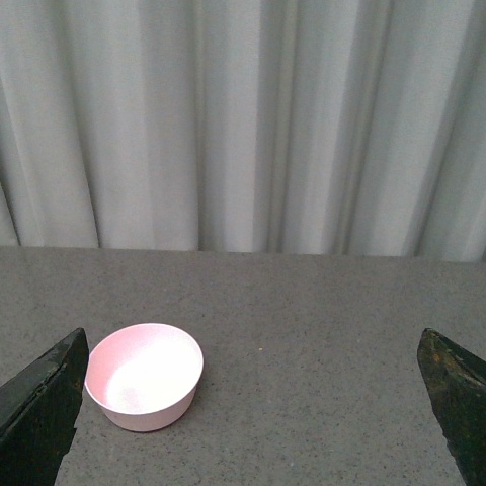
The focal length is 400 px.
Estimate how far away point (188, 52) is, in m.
0.547
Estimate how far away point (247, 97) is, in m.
0.566
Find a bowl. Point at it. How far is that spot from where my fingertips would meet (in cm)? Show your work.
Where the fingertips would meet: pixel (244, 338), depth ≈ 10.0 cm
Bowl: pixel (143, 375), depth ≈ 46.0 cm
Ahead = object depth - fingertip depth = 46.0 - 10.0 = 36.0 cm
Right of the fingertips ≈ -8.7 cm
Down from the fingertips ≈ 12.3 cm
Total distance = sqrt(ahead^2 + right^2 + down^2) = sqrt(36.0^2 + (-8.7)^2 + 12.3^2) = 39.0 cm
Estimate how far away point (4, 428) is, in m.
0.067
